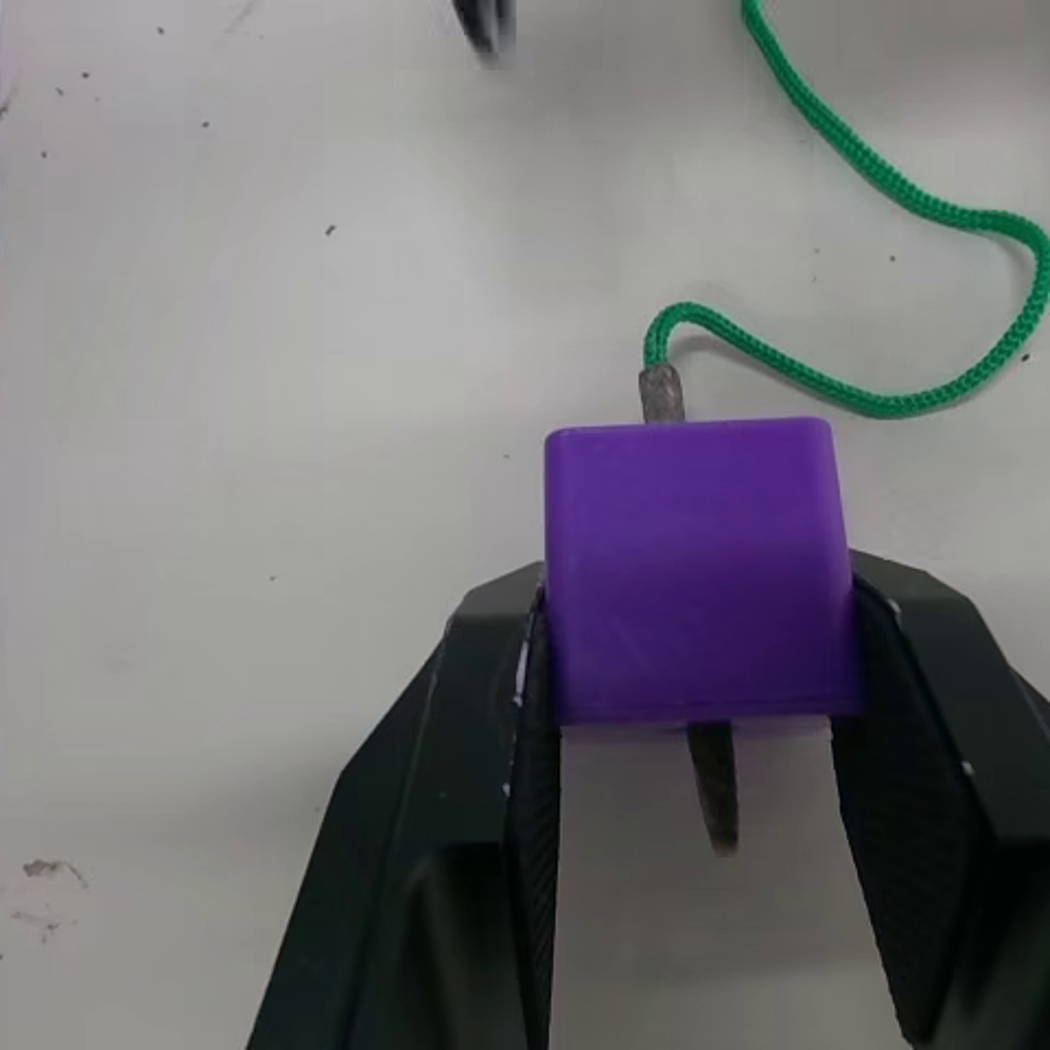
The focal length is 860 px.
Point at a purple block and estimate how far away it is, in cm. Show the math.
Pixel: (696, 569)
Endpoints: (548, 579), (849, 564)
Size in the image = √((849 - 548)² + (579 - 564)²) = 301 px
Real size ≈ 2.9 cm
Distance from the camera = focal length · real size / size in the image = 860 · 2.9 / 301 = 8.3 cm
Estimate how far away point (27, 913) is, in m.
0.10
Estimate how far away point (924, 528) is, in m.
0.11
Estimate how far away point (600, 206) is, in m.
0.13
